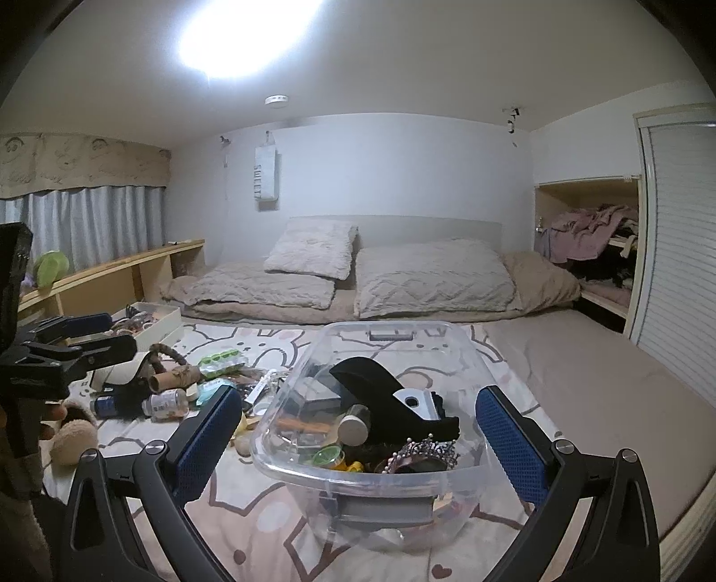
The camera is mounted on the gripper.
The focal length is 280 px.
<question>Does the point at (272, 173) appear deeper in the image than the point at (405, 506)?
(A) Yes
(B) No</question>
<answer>A</answer>
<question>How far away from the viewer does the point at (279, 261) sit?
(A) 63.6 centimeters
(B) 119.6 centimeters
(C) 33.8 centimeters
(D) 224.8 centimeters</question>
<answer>B</answer>
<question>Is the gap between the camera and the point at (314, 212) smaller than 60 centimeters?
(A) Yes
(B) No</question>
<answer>B</answer>
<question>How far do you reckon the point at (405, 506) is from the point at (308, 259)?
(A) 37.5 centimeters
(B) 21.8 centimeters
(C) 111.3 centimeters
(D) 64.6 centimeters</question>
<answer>C</answer>
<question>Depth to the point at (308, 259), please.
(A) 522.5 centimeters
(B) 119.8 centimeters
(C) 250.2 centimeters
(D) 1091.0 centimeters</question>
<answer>B</answer>
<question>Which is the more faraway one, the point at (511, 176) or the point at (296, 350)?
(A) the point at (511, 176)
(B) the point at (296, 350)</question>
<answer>A</answer>
